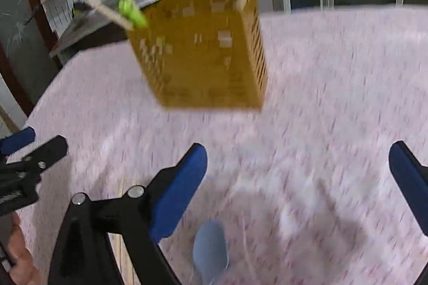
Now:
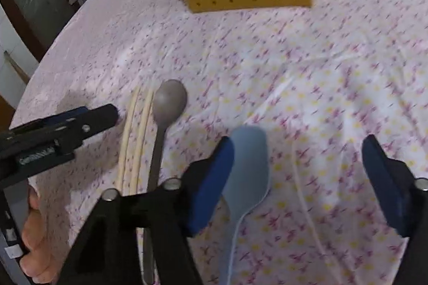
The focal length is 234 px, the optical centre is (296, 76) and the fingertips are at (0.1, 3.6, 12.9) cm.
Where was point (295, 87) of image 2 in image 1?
[245, 189]
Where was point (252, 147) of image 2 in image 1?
[214, 237]
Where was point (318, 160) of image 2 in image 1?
[262, 245]
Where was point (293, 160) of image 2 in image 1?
[245, 244]
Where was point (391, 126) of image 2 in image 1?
[317, 222]
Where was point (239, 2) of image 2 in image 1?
[201, 103]
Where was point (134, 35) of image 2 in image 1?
[114, 122]
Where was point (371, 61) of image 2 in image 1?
[305, 167]
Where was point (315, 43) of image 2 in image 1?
[261, 150]
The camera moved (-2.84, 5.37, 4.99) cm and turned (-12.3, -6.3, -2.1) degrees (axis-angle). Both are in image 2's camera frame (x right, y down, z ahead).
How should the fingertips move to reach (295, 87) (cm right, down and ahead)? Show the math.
Match in image 1: (245, 189)
Lens distortion: too large to triangulate
Depth ≈ 17.5 cm
Right of the camera = (x - centre x) × depth / focal length = (295 - 296) × 17.5 / 234 = -0.1 cm
Down from the camera = (y - centre y) × depth / focal length = (87 - 76) × 17.5 / 234 = 0.8 cm
From the fingertips = (right, down, depth) - fingertips = (-0.1, 0.8, 17.5) - (0.1, 3.6, 12.9) = (-0.2, -2.8, 4.6) cm
Between the fingers? no
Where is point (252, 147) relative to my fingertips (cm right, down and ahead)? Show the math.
Match in image 1: (214, 237)
Lens distortion: too large to triangulate
Depth ≈ 14.1 cm
Right of the camera ≈ -2.8 cm
Down from the camera ≈ 4.5 cm
From the fingertips = (right, down, depth) - fingertips = (-2.8, 4.5, 14.1) - (0.1, 3.6, 12.9) = (-2.9, 0.9, 1.2) cm
Between the fingers? maybe
